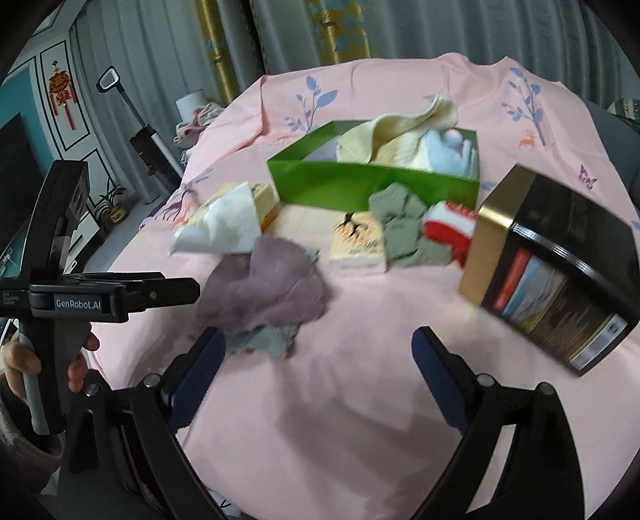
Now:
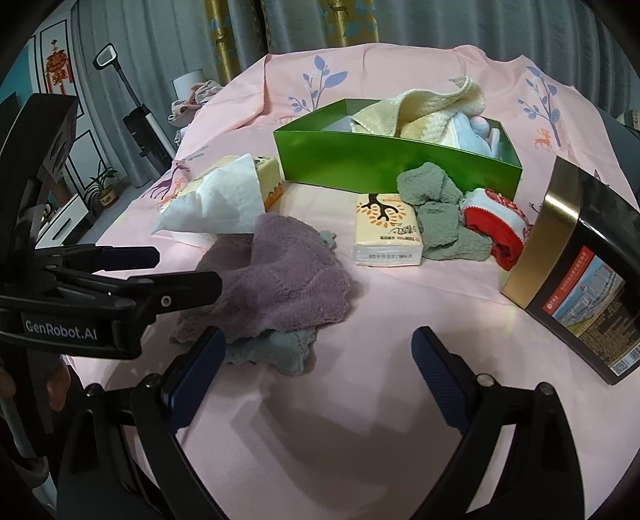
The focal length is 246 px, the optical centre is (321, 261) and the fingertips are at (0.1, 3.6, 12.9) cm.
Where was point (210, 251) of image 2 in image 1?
[218, 267]
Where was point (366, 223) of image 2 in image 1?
[339, 241]
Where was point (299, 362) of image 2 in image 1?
[283, 349]
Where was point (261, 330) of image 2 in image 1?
[254, 327]
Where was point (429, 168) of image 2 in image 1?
[394, 189]
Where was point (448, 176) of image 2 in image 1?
[414, 192]
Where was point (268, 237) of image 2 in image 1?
[262, 255]
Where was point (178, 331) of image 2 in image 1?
[193, 329]
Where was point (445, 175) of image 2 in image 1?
[409, 193]
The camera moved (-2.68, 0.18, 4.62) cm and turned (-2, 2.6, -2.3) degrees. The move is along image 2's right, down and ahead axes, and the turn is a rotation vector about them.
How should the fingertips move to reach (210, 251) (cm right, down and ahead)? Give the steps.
Same point in image 1: (218, 267)
Lens distortion: small
With the camera's turn undone = (218, 267) rotated by (2, -2.6, 2.3) degrees = (205, 254)
Disparity in x = 205 − 210 = -5 px, too small to triangulate
Depth by eye ≈ 18.8 cm
Right of the camera ≈ -9.1 cm
Down from the camera ≈ -0.8 cm
Offset = (right, down, depth) − fingertips = (-9.1, -0.8, 18.8) − (0.1, 3.6, 12.9) = (-9.2, -4.4, 5.9) cm
Would closing now pinch that exact spot? no
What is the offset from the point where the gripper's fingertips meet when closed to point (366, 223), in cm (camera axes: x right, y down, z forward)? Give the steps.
Same point in image 1: (339, 241)
Lens distortion: small
With the camera's turn undone = (339, 241) rotated by (2, -2.6, 2.3) degrees = (329, 233)
Disparity in x = 329 − 366 = -37 px
Pixels from centre = 329 − 321 = 8 px
Depth = (focal length × move right − pixels from centre × move ahead) / disparity = (246 × (-2.68) − 8 × 4.62) / (-37) = (-659.28 − 36.96) / (-37) = -696.24 / (-37) = 18.8 cm
Right of the camera = (x − centre x) × depth / focal length = (366 − 321) × 18.8 / 246 = 3.4 cm
Down from the camera = (y − centre y) × depth / focal length = (223 − 261) × 18.8 / 246 = -2.9 cm
Offset = (right, down, depth) − fingertips = (3.4, -2.9, 18.8) − (0.1, 3.6, 12.9) = (3.3, -6.5, 5.9) cm
Would closing now pinch that exact spot? no
